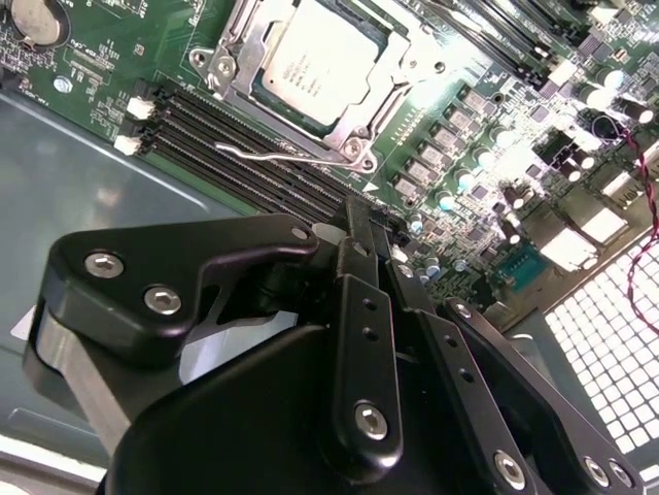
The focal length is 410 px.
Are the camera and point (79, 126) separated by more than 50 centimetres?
no
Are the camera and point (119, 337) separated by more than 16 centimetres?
no
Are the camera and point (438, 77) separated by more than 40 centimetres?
no
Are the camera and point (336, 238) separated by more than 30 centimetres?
no
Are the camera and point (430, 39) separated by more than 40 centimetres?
no
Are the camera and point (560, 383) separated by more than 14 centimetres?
yes
